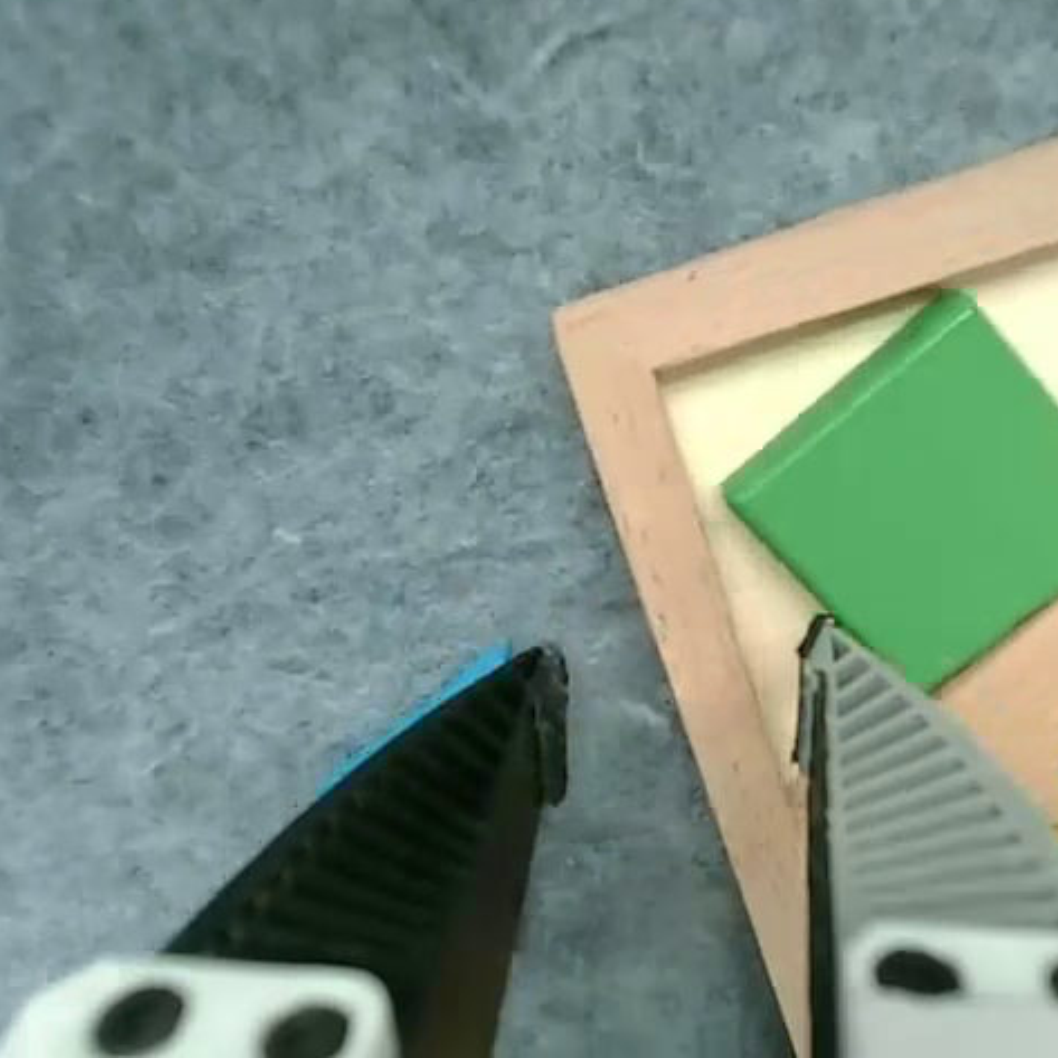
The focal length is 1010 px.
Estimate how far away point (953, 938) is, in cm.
7.3
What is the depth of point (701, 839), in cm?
14.1
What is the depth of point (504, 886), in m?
0.10
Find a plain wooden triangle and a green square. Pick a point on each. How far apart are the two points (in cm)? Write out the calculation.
Plain wooden triangle: at (1018, 698), depth ~ 12.2 cm
Green square: at (936, 497), depth ~ 11.5 cm
Gap across the image ~ 2.7 cm
Depth gap = 12.2 - 11.5 = 0.7 cm
Total distance = sqrt(gap across the image**2 + depth gap**2) = sqrt(2.7**2 + 0.7**2) = 2.8 cm
